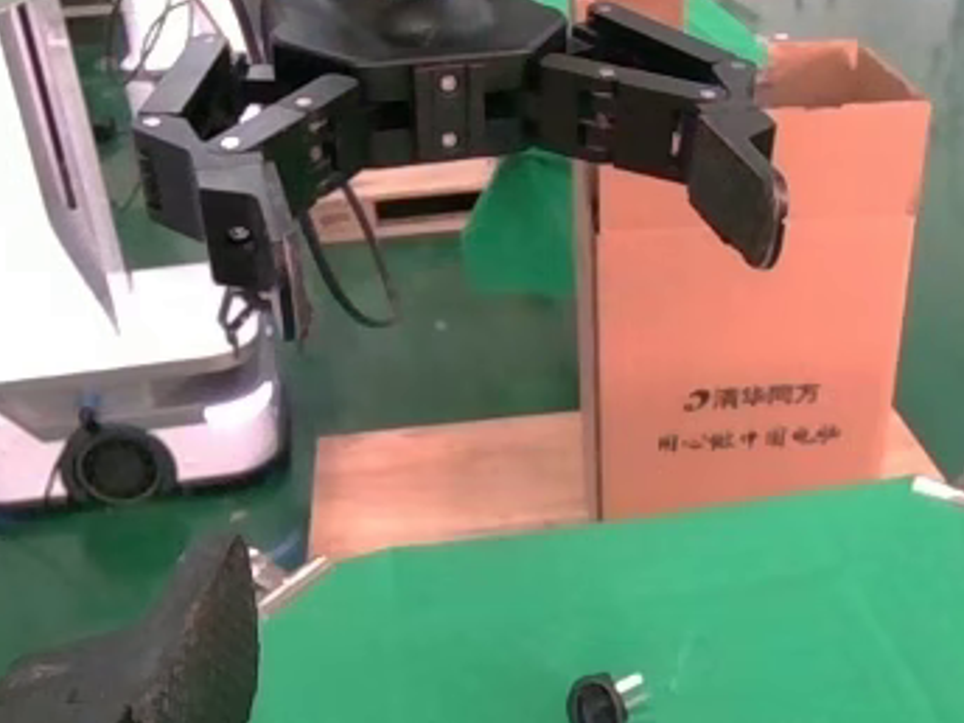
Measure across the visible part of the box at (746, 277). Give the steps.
Actual size ≈ 44.6 cm
Edge pixels: (581, 284), (906, 272)
Size in the image = √((906 − 581)² + (284 − 272)²) = 325 px
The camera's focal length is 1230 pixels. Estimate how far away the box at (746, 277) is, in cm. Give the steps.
Distance from the camera = focal length × actual size / size in the image = 1230 × 44.6 / 325 = 168.8 cm
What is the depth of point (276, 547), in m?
2.209
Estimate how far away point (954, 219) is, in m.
3.068
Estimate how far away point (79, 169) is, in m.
2.153
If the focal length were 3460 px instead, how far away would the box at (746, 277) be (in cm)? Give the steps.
Distance from the camera = focal length × actual size / size in the image = 3460 × 44.6 / 325 = 474.8 cm
